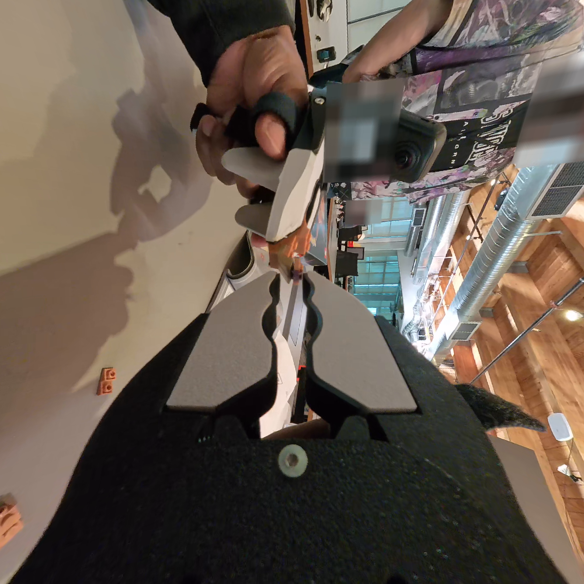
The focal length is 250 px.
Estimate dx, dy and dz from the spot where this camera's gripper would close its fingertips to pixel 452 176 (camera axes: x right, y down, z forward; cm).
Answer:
(54.3, -38.1, 68.6)

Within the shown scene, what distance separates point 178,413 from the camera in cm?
6.2

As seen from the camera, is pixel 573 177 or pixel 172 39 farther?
pixel 573 177

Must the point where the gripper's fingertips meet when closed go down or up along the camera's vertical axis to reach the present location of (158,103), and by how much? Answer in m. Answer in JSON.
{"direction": "up", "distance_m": 0.150}

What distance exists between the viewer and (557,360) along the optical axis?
2.90 meters

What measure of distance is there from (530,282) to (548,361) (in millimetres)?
1236

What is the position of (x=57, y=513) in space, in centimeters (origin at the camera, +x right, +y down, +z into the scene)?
(-4.4, 4.1, 4.5)

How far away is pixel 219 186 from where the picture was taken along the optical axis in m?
0.30

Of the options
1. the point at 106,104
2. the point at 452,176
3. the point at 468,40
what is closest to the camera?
the point at 106,104

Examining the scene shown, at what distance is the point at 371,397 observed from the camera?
66mm

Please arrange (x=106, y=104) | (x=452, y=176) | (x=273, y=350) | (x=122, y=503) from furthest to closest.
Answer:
(x=452, y=176)
(x=106, y=104)
(x=273, y=350)
(x=122, y=503)

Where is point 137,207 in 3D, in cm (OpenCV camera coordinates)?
(-11.9, -6.5, 18.7)

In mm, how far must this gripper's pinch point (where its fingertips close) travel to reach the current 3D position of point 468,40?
865

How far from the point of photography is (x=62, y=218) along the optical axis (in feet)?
0.46

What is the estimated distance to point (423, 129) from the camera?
0.18 meters

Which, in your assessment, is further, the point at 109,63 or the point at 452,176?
the point at 452,176

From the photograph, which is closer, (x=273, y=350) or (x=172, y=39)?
(x=273, y=350)

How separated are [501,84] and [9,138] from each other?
954 mm

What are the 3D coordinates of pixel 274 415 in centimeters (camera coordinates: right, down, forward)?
(-3.4, 23.3, 46.2)

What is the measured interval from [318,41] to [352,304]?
218.8 centimetres

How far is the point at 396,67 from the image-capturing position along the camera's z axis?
2.134 feet

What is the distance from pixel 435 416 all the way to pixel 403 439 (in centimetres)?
1.2

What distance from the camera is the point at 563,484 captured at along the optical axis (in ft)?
9.91

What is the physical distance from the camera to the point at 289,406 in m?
0.58

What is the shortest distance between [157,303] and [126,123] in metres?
0.14

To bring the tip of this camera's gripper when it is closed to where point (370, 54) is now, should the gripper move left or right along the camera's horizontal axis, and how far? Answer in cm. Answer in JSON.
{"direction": "right", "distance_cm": 20.1}

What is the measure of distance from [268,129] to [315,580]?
0.17 meters
